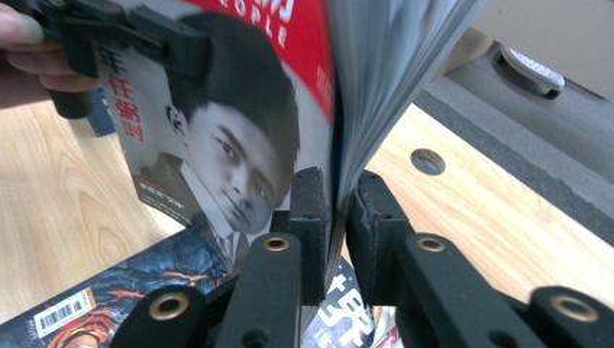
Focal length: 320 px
Estimate the camera's range to the point at <241, 164>.
(A) 7.2 inches (B) 1.7 inches (C) 3.5 inches (D) 0.8 inches
-> A
Estimate the camera's range to the point at <426, 218>.
(A) 14.9 inches (B) 32.3 inches
-> A
Estimate the camera's range to the point at <522, 44>.
(A) 30.0 inches (B) 10.8 inches (C) 18.0 inches (D) 49.9 inches
-> D
Estimate the camera's range to the point at <387, 279>.
(A) 3.1 inches (B) 1.0 inches (C) 1.8 inches (D) 0.6 inches
-> A
Estimate the camera's range to the point at <19, 42>.
(A) 0.8 inches (B) 6.6 inches (C) 3.3 inches (D) 1.6 inches
-> B
Estimate the camera's range to the point at <96, 279>.
(A) 5.3 inches (B) 2.7 inches (C) 10.3 inches
-> C
Give me the direct distance from the point at <241, 164> to the point at <96, 279>.
(A) 61.4 inches (B) 7.3 inches (C) 14.8 inches (D) 30.2 inches
-> B
